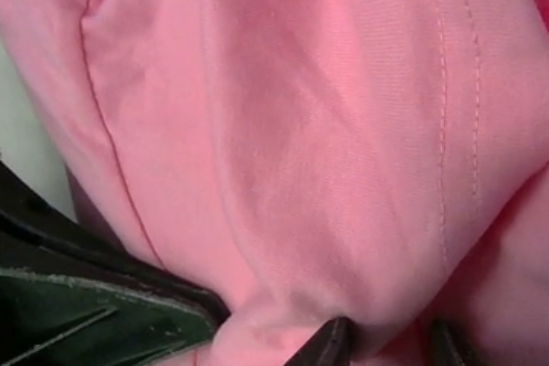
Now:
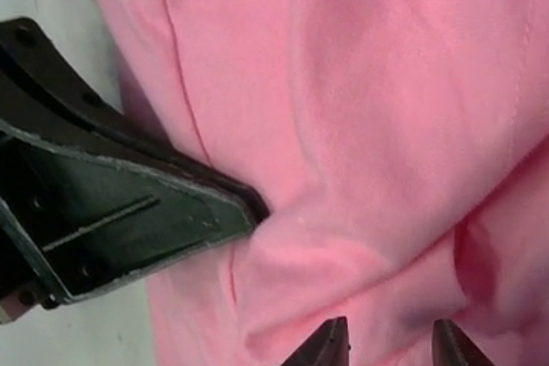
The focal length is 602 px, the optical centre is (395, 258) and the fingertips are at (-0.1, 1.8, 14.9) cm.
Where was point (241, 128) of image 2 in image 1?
[193, 232]
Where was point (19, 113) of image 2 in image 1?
out of view
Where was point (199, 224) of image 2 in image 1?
[161, 334]
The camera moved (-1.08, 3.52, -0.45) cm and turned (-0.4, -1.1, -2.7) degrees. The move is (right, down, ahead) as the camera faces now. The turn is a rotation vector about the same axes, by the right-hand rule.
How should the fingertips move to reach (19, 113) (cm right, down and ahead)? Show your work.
In image 1: out of view, so can't triangulate
Depth ≈ 20.3 cm
Right of the camera ≈ -12.9 cm
Down from the camera ≈ -4.9 cm
Offset = (right, down, depth) − fingertips = (-12.9, -4.9, 20.3) − (-0.1, 1.8, 14.9) = (-12.8, -6.7, 5.4) cm
If I closed now, would that point be between the fingertips? no
